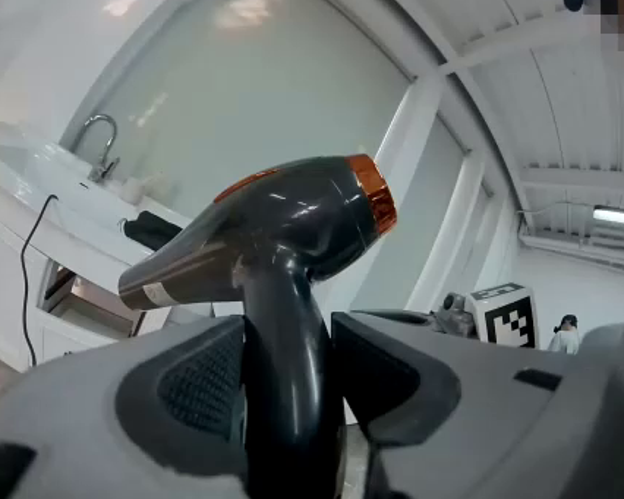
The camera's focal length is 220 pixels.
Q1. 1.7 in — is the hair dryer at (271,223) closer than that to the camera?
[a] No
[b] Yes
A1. [a] No

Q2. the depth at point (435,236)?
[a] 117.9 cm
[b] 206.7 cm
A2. [b] 206.7 cm

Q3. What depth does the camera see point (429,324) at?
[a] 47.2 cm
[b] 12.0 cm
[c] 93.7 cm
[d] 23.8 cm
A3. [d] 23.8 cm

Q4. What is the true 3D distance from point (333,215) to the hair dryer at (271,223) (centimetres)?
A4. 2.9 cm

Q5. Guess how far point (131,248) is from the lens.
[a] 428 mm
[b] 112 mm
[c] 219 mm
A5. [a] 428 mm

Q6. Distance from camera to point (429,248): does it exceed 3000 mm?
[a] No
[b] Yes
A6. [a] No

